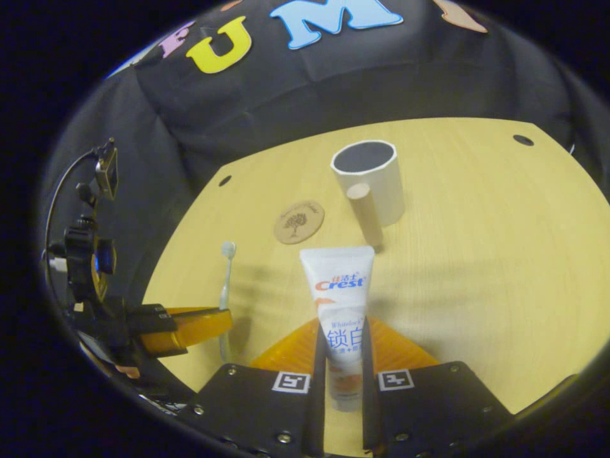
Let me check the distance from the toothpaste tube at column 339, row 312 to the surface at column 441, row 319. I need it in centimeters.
12.0

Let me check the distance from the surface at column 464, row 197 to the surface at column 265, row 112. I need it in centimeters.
66.3

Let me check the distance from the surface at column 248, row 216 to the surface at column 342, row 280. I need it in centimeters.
32.6

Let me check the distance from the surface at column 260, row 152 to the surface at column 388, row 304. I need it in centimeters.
65.1

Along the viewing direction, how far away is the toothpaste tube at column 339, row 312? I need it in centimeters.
11.5

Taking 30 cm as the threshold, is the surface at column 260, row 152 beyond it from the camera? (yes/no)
yes

